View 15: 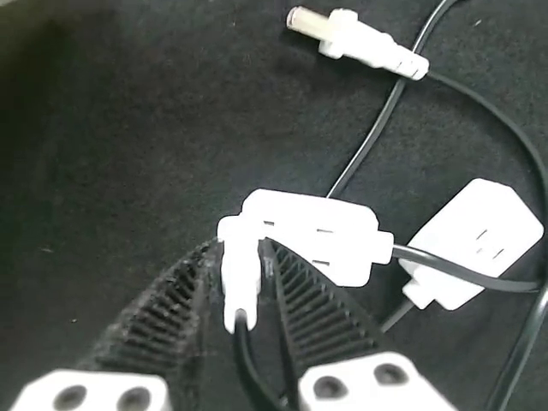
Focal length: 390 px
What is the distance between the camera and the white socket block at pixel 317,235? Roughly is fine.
The depth is 5 inches.
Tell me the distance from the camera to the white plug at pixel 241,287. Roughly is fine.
5 inches, roughly.
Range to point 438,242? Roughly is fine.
That's 6 inches.
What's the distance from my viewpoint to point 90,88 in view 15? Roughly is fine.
Maybe 6 inches.
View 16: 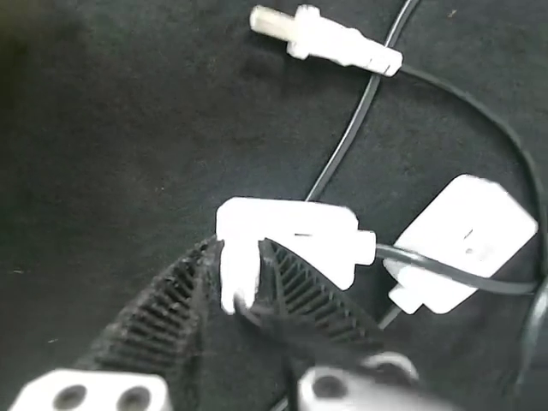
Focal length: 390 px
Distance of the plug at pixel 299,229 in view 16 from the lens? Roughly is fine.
The plug at pixel 299,229 in view 16 sits about 5 inches away.
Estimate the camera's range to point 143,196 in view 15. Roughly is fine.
Estimated at 6 inches.
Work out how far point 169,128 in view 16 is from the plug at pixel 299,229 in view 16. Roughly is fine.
~2 inches
